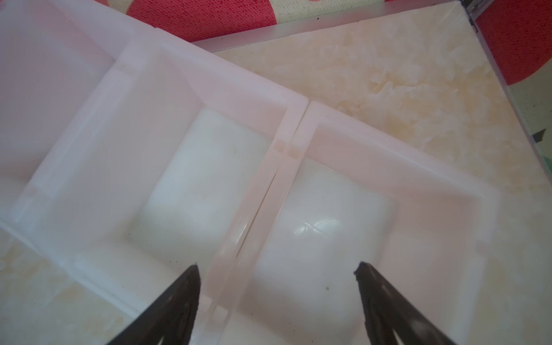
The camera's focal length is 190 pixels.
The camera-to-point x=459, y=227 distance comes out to 11.8 cm.
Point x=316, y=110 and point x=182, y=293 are 11.2 cm apart.
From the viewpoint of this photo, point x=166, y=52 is 13.9 cm away.
